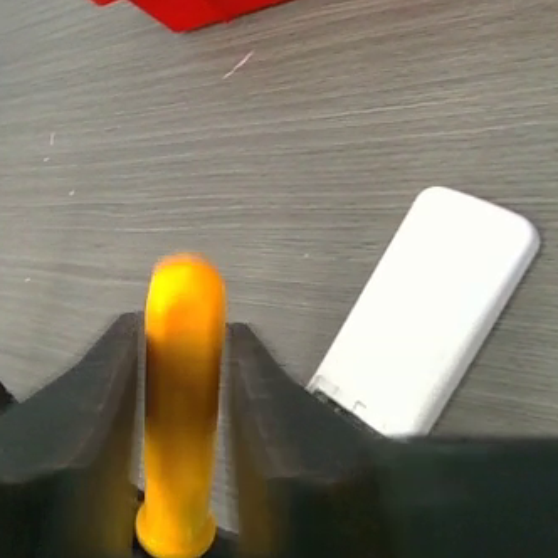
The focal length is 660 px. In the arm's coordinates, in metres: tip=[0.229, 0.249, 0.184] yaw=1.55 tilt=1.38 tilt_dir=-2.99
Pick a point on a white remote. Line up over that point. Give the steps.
White remote: at (454, 263)
Spot straight below the gripper: (460, 435)
Gap right in the image ~ 0.016 m
Gap up in the image ~ 0.065 m
Image right, in the arm's axes = (cos(yaw), sin(yaw)) = (cos(1.55), sin(1.55)) = (0.021, 1.000)
Image up, in the arm's axes = (-sin(yaw), cos(yaw)) = (-1.000, 0.021)
Move = gap right * image right + gap up * image up = 0.016 * (0.021, 1.000) + 0.065 * (-1.000, 0.021) = (-0.065, 0.017) m
New position = tip + move = (0.229, 0.249) + (-0.065, 0.017) = (0.164, 0.266) m
Distance to move = sqrt((-0.065)**2 + 0.017**2) = 0.067 m
Lined up before the move (within 0.02 m)? 0.067 >= 0.02, so no
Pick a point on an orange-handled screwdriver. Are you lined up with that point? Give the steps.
Orange-handled screwdriver: at (185, 296)
Spot straight below the gripper: (460, 435)
Gap right in the image ~ 0.019 m (as if seen from straight overhead; perspective puts the point's pixel left of the landing spot)
Gap up in the image ~ -0.002 m
Image right, in the arm's axes = (cos(yaw), sin(yaw)) = (cos(1.55), sin(1.55)) = (0.021, 1.000)
Image up, in the arm's axes = (-sin(yaw), cos(yaw)) = (-1.000, 0.021)
Move = gap right * image right + gap up * image up = 0.019 * (0.021, 1.000) + (-0.002) * (-1.000, 0.021) = (0.002, 0.019) m
New position = tip + move = (0.229, 0.249) + (0.002, 0.019) = (0.231, 0.268) m
Distance to move = sqrt(0.002**2 + 0.019**2) = 0.019 m
Lined up (within 0.02 m)? 0.019 < 0.02, so yes
